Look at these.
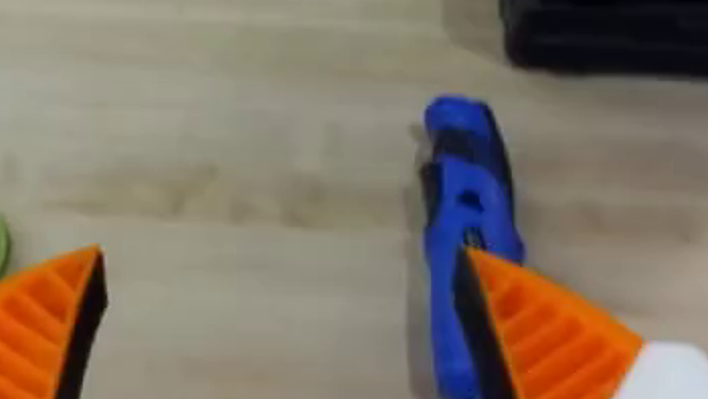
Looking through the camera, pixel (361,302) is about 42.5 centimetres away.
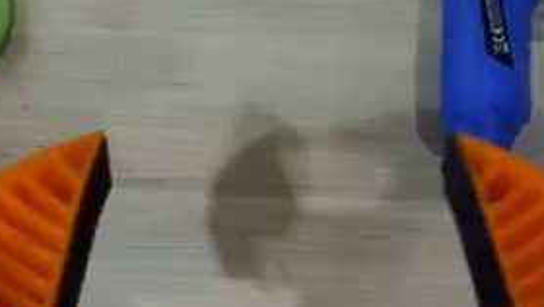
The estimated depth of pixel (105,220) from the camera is 40.7 centimetres.
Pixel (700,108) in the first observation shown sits 54.3 centimetres from the camera.
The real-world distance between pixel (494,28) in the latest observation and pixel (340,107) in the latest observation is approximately 9.5 centimetres.
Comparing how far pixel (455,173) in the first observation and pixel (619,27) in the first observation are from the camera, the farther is pixel (619,27) in the first observation.
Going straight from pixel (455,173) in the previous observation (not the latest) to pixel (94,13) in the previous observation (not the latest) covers 30.5 centimetres.
